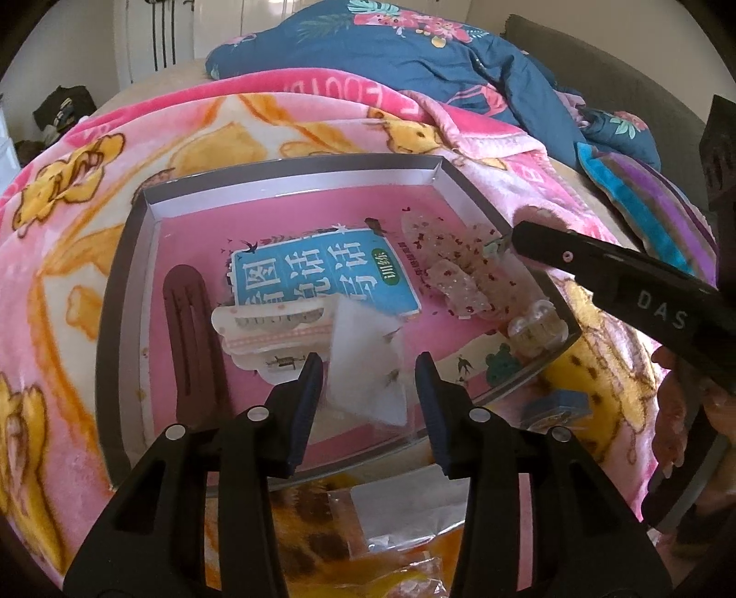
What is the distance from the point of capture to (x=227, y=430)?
6.5 cm

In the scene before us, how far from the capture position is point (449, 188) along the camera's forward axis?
27.9 cm

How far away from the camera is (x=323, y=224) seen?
22.9 cm

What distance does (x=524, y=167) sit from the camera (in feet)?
1.273

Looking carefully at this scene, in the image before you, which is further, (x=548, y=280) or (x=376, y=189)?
(x=376, y=189)

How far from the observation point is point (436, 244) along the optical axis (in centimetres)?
19.0

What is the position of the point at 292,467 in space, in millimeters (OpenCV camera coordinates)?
(-20, 46, 62)

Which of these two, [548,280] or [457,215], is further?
[457,215]

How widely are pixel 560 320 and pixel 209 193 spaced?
29.7 centimetres

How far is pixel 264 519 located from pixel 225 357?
128 mm

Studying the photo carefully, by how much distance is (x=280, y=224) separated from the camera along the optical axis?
0.221 meters

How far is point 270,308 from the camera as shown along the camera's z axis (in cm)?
14.6

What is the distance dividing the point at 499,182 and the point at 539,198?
0.188ft

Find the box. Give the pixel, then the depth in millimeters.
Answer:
[295,175], 235 millimeters

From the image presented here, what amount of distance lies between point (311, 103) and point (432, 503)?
45.7cm

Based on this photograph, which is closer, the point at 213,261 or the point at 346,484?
the point at 346,484

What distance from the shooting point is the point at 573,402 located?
12.7 cm

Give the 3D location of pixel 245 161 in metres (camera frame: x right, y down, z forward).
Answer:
(-0.135, -0.146, 0.268)
